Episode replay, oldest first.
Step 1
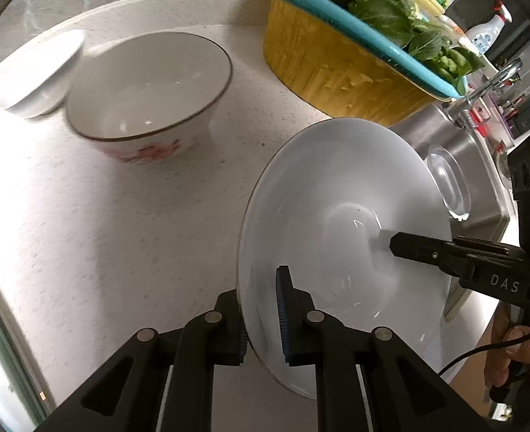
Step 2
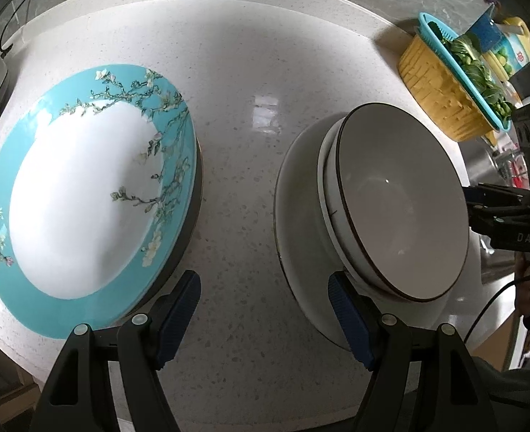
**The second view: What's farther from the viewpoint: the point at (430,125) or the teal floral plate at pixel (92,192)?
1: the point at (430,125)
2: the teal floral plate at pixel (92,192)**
1

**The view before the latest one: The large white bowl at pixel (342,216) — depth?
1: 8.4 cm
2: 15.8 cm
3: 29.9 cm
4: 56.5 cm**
2

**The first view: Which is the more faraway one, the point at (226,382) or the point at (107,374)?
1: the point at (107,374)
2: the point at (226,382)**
2

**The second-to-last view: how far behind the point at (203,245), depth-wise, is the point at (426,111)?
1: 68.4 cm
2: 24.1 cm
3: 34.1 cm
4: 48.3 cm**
3

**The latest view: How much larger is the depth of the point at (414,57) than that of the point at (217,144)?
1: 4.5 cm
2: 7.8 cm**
2

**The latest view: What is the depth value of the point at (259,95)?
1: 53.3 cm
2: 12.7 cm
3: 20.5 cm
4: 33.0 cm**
3

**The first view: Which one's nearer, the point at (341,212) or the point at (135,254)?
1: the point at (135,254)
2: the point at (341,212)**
1

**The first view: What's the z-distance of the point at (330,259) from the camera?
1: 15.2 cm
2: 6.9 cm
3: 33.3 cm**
1

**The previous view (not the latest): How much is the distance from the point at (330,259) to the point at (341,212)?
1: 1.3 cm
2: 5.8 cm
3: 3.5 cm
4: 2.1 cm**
3

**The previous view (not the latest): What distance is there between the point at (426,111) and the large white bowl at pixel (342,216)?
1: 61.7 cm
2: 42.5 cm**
1

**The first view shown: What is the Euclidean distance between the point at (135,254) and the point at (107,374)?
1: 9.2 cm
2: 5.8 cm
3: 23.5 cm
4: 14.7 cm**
1

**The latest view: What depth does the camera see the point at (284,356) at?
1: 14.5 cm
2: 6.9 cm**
1

